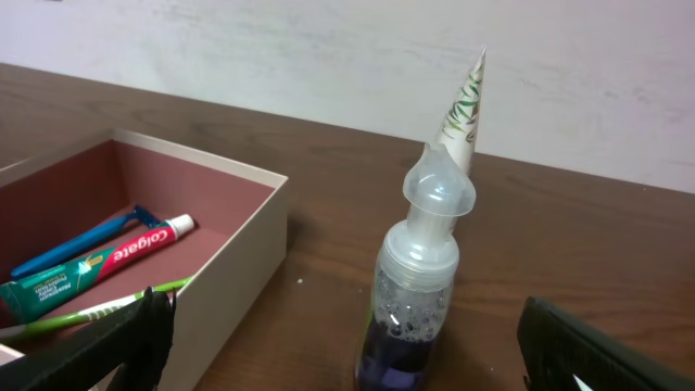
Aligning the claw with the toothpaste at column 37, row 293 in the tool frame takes 23.3 cm to the left and 10.7 cm down.
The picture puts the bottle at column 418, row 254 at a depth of 17.0 cm.
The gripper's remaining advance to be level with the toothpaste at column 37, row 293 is 13.5 cm.
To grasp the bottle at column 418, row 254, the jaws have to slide right.
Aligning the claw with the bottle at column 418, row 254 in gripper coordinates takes 3.5 cm to the right and 2.6 cm down.
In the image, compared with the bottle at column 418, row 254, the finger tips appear lower.
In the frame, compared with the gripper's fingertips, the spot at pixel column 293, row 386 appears lower.
